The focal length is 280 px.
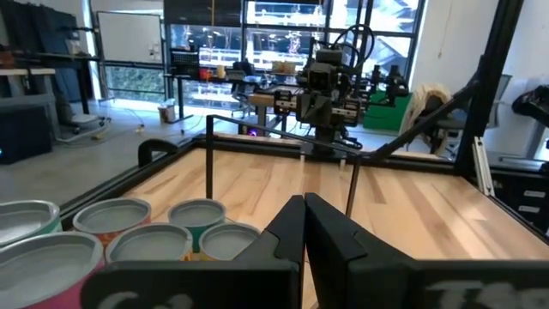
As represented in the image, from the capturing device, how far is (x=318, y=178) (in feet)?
2.110

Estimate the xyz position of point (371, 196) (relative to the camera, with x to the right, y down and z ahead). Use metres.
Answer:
(0.192, 0.081, 0.567)

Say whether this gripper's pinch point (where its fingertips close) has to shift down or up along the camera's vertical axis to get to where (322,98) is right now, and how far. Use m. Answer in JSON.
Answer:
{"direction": "up", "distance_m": 0.136}

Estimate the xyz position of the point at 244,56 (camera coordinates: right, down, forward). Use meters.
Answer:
(-0.523, -1.630, 4.481)

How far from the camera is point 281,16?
4247 millimetres

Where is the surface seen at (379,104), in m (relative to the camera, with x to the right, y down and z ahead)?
(0.764, -0.394, 2.068)

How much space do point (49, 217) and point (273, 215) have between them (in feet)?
1.040

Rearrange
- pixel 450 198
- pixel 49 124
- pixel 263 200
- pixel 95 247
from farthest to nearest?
1. pixel 49 124
2. pixel 450 198
3. pixel 263 200
4. pixel 95 247

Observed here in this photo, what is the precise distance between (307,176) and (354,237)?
584mm

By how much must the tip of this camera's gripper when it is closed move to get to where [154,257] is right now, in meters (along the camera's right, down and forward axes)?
(-0.112, 0.065, 0.121)

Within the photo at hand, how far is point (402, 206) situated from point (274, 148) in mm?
377

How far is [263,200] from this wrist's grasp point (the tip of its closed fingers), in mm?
422

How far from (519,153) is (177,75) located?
4.862 meters

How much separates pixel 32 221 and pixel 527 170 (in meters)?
0.989

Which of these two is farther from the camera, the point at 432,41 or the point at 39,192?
the point at 432,41

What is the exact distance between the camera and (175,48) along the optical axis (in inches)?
161.75

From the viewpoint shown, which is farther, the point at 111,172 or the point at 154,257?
the point at 111,172

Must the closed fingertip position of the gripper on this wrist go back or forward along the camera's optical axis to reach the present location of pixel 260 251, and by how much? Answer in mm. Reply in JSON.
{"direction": "back", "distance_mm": 48}

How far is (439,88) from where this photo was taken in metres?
2.964

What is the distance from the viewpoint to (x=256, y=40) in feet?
14.460

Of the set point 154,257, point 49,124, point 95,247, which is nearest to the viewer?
point 95,247

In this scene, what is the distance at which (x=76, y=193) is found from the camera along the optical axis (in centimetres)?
214.7

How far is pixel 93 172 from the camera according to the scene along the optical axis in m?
2.528

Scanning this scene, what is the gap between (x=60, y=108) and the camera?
11.088ft

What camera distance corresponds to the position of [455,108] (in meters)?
0.674

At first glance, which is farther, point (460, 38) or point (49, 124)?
point (460, 38)
